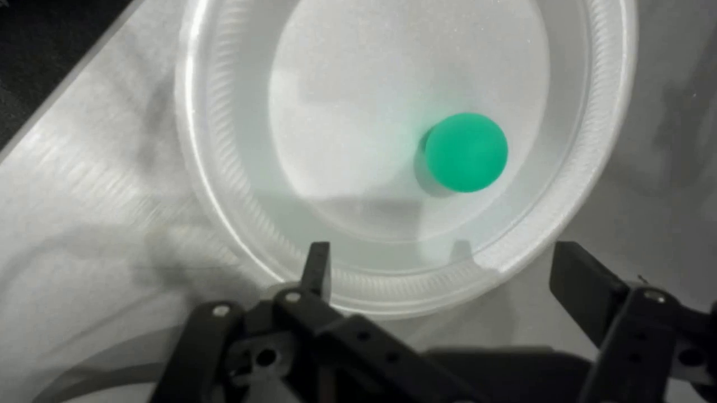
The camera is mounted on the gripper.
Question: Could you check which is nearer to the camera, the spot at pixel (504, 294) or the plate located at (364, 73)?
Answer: The plate located at (364, 73).

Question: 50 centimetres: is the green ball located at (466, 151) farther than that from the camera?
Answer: Nope.

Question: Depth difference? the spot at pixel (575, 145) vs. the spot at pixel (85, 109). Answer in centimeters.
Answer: Approximately 6.1 centimetres.

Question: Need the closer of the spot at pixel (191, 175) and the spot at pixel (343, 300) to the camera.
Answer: The spot at pixel (191, 175).

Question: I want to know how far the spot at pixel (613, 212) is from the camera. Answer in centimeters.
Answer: Approximately 29.0 centimetres.

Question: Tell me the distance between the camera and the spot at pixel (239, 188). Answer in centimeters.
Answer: Approximately 18.6 centimetres.

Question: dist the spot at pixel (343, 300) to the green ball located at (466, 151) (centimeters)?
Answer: Approximately 10.0 centimetres.

